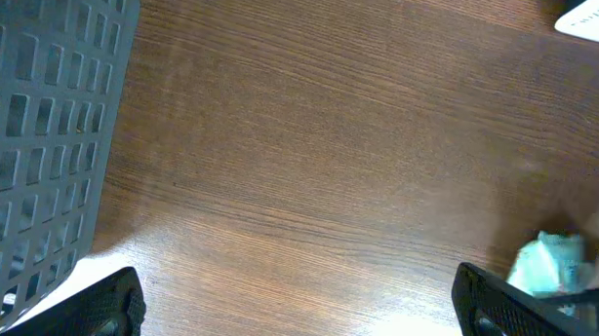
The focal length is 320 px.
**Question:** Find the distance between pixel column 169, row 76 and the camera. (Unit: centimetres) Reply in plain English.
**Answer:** That's 34.0 centimeters.

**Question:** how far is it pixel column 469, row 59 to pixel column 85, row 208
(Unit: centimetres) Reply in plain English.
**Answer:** About 42.5 centimeters apart.

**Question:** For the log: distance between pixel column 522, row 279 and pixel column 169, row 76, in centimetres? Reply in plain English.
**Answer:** roughly 43.5 centimeters

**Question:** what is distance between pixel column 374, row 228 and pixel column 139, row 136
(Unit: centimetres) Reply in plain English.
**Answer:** My estimate is 27.7 centimeters.

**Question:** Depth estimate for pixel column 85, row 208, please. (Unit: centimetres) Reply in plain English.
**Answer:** It's 32.2 centimeters away.

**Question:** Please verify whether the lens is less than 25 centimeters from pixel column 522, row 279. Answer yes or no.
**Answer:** no

